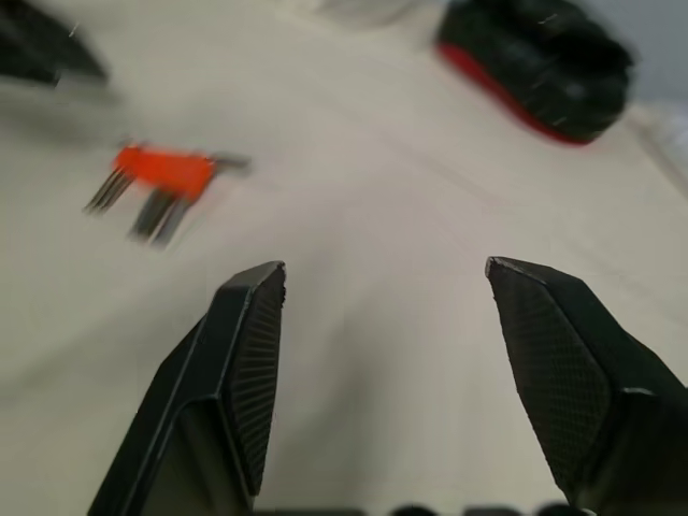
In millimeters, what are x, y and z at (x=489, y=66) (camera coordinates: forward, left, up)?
(423, -148, 192)

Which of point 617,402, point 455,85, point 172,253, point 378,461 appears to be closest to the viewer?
point 617,402

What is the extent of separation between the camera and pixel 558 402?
70mm

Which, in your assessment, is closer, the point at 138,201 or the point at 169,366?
the point at 169,366

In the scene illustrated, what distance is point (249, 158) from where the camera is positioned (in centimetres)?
27.0

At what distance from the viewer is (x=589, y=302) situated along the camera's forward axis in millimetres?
70

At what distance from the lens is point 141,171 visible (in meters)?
0.234

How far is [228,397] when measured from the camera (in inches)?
2.38

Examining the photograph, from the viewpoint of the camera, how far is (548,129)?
16.79 inches

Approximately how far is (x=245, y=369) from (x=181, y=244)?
0.163m

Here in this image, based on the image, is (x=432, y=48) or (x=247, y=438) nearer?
(x=247, y=438)

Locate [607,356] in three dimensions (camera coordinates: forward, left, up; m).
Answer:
(0.061, -0.038, -0.014)

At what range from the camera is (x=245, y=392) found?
2.63 inches

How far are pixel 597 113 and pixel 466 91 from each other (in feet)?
0.425

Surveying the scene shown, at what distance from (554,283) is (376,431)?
0.351 feet

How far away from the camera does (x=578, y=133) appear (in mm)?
424

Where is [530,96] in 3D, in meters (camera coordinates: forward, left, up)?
(0.409, -0.182, 0.156)

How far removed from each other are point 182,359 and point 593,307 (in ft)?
0.217

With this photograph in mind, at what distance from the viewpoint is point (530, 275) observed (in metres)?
0.081

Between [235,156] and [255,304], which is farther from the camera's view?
[235,156]

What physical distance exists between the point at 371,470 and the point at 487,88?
42.4cm

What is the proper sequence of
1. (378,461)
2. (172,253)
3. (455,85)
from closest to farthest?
(378,461) < (172,253) < (455,85)

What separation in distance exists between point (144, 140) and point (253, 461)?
236 mm
